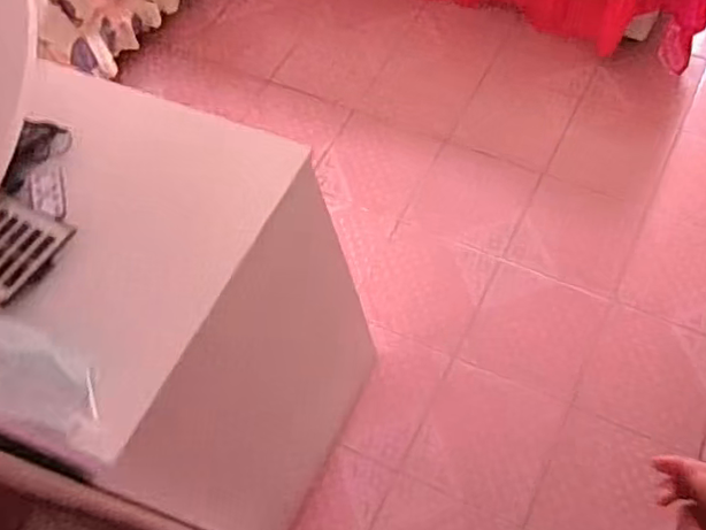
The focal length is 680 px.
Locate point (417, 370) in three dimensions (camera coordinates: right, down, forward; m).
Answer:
(0.165, 0.262, 1.654)

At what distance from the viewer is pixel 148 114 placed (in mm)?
1089

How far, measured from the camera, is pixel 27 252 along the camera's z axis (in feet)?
3.202

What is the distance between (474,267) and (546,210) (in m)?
0.280

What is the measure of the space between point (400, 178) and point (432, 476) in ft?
2.828

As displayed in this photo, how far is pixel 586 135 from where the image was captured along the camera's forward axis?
6.349ft

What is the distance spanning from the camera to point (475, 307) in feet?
5.698

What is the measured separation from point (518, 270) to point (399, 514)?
68.6cm

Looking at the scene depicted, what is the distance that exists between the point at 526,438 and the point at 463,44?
4.406 ft

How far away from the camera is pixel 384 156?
202.8 cm

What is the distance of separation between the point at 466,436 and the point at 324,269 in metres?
0.584

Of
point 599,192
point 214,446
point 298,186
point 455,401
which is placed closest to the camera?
point 298,186

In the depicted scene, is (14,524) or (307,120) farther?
(307,120)

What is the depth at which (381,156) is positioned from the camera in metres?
2.030

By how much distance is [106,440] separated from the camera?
807 mm

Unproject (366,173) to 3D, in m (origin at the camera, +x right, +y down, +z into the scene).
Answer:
(0.049, -0.268, 2.014)

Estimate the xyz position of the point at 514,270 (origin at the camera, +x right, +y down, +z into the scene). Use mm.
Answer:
(433, 15, 1755)

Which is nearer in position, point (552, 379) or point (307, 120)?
point (552, 379)

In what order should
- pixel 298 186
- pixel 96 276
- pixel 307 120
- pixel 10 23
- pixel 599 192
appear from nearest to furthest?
1. pixel 10 23
2. pixel 96 276
3. pixel 298 186
4. pixel 599 192
5. pixel 307 120

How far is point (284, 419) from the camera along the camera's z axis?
135.8 cm

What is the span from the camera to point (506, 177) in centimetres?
192.7

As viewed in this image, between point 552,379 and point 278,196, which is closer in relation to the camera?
point 278,196

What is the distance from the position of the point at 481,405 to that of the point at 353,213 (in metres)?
0.673
